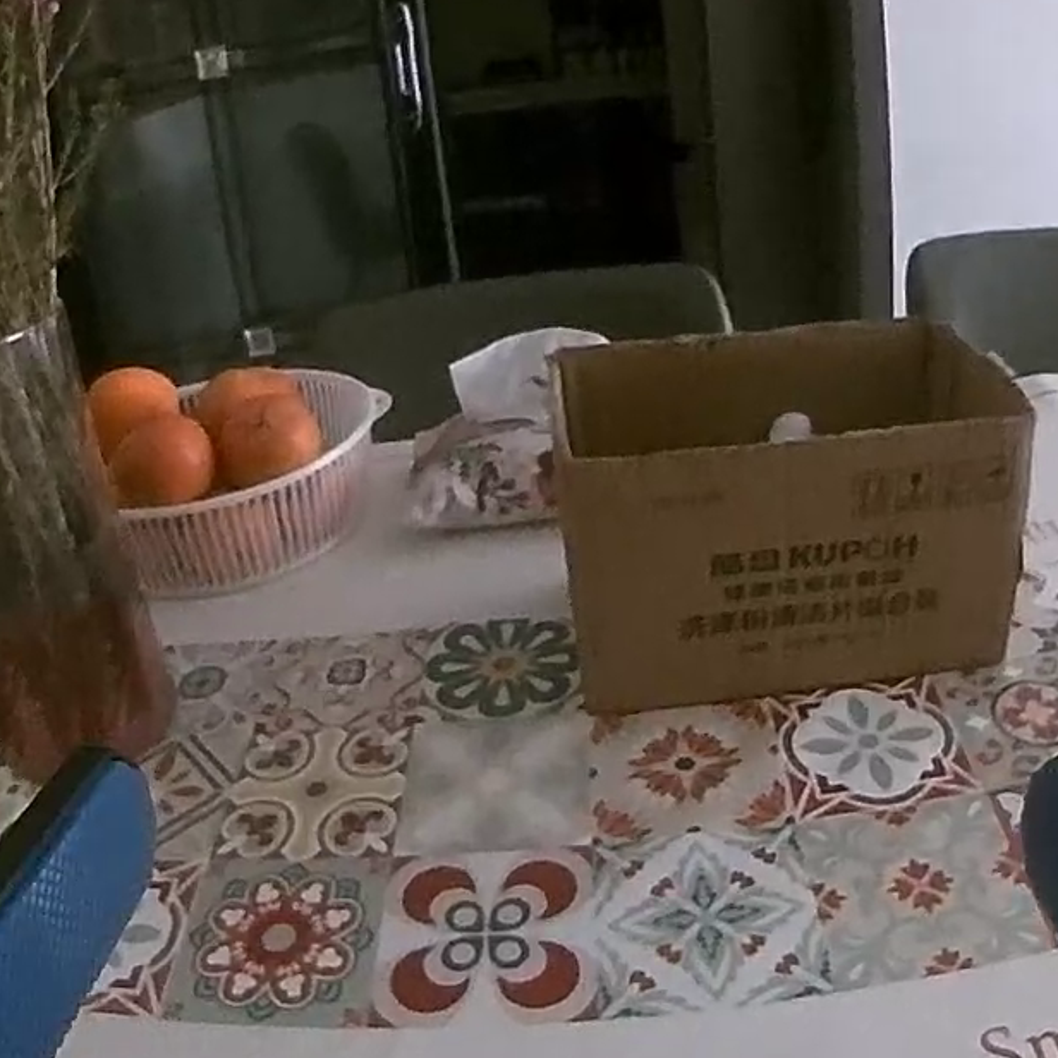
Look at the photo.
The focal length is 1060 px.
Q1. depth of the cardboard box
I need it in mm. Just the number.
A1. 503

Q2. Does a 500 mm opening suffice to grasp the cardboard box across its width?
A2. yes

